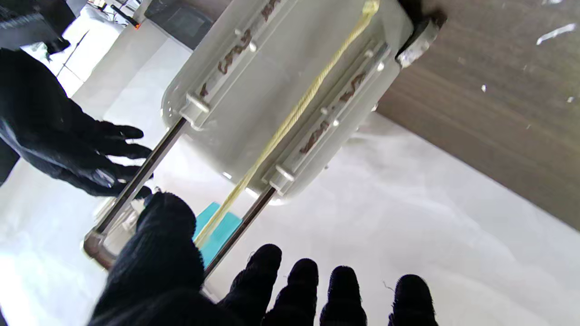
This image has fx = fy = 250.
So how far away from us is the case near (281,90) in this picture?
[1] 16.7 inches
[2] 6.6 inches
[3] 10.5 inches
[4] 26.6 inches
3
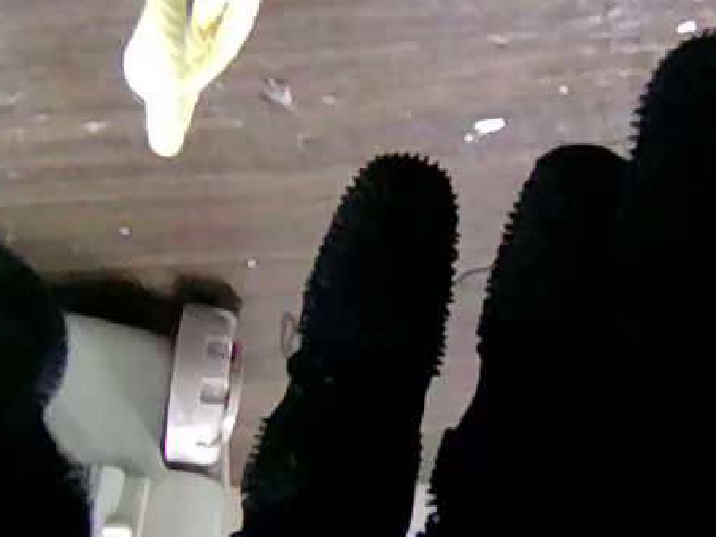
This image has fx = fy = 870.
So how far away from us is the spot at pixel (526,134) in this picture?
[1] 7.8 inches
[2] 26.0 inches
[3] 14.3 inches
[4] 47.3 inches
1
